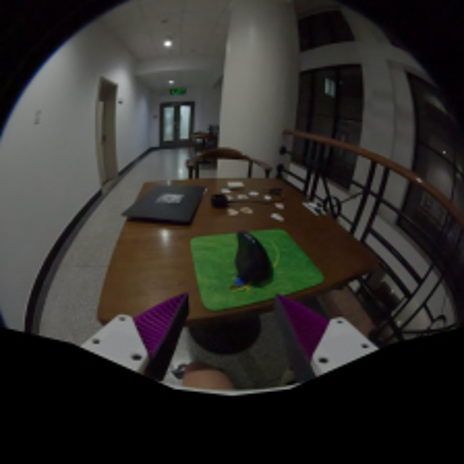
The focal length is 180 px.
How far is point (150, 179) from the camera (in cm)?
306.7
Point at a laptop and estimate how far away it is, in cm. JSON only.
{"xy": [162, 204], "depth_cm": 55.9}
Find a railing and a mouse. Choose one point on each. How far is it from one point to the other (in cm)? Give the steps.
Railing: pixel (375, 212), depth ≈ 75.2 cm
Mouse: pixel (253, 264), depth ≈ 31.6 cm
Offset in the image plane ≈ 76.6 cm
Depth offset = 75.2 − 31.6 = 43.6 cm
Straight-line distance = √(offset in the image plane² + depth offset²) = √(76.6² + 43.6²) = 88.1 cm
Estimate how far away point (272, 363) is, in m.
0.754
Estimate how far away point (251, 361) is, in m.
0.768
